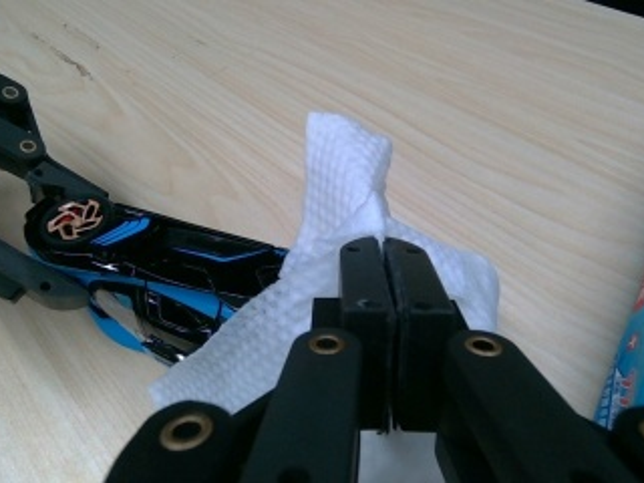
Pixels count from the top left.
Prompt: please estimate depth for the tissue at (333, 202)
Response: 13.2 centimeters

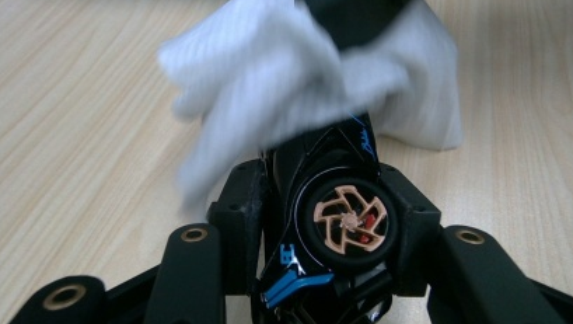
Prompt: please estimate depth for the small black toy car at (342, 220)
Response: 7.4 centimeters

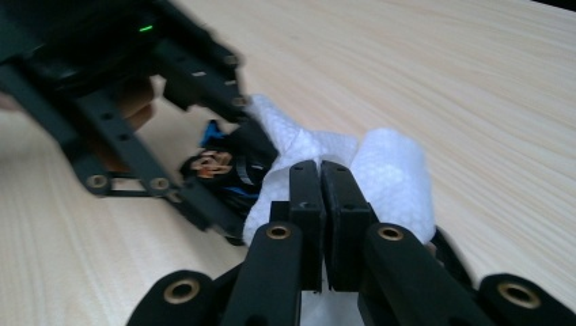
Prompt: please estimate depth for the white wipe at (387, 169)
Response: 11.3 centimeters

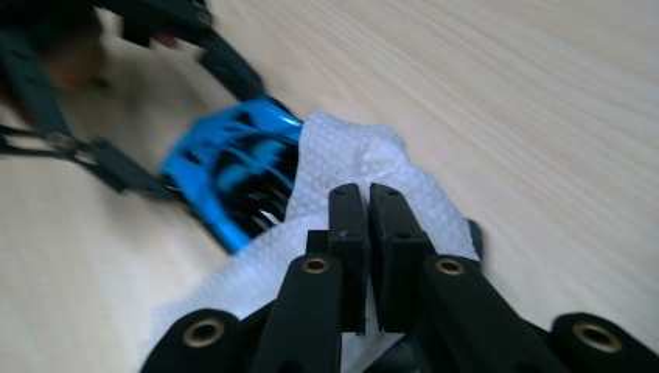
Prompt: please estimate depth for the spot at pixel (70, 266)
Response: 15.2 centimeters

